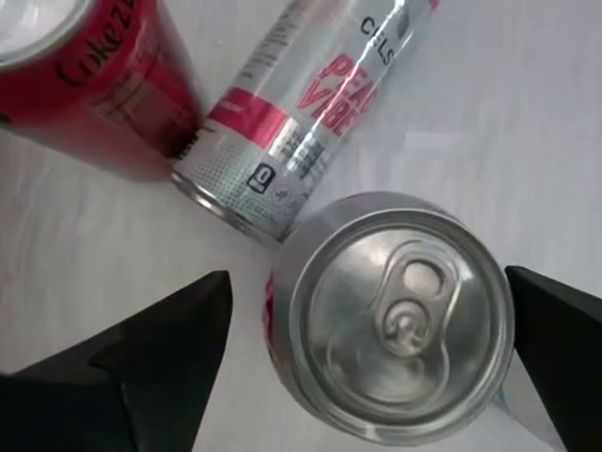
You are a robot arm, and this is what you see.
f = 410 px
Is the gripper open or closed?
Open
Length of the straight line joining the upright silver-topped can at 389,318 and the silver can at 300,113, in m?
Approx. 0.100 m
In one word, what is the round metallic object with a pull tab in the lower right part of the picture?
Can
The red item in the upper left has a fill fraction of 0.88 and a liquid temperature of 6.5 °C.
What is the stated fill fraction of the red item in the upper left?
0.88
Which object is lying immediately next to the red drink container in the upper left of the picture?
A slim silver can
